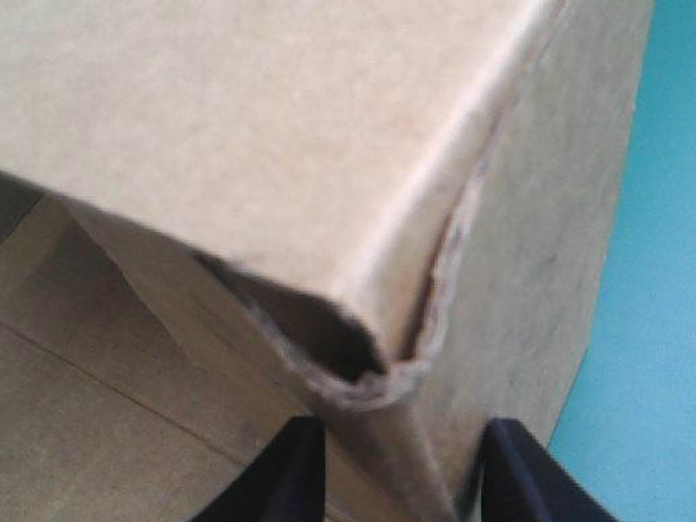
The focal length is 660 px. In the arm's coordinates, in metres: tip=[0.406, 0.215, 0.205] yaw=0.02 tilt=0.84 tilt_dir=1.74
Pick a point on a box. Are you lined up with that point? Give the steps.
Box: pixel (352, 195)
Where the gripper would land if lowered vertically: (404, 465)
Gap right in the image ≈ 0.006 m (as if seen from straight overhead; perspective puts the point's pixel left of the landing spot)
Gap up in the image ≈ 0.009 m
Image right, in the arm's axes = (cos(yaw), sin(yaw)) = (cos(0.02), sin(0.02)) = (1.000, 0.020)
Image up, in the arm's axes = (-sin(yaw), cos(yaw)) = (-0.020, 1.000)
Move = gap right × image right + gap up × image up = 0.006 × (1.000, 0.020) + 0.009 × (-0.020, 1.000) = (0.006, 0.009) m
New position = tip + move = (0.406, 0.215) + (0.006, 0.009) = (0.412, 0.224) m
Distance to move = √(0.006² + 0.009²) = 0.011 m
Lined up (within 0.02 m)? 0.011 < 0.02, so yes
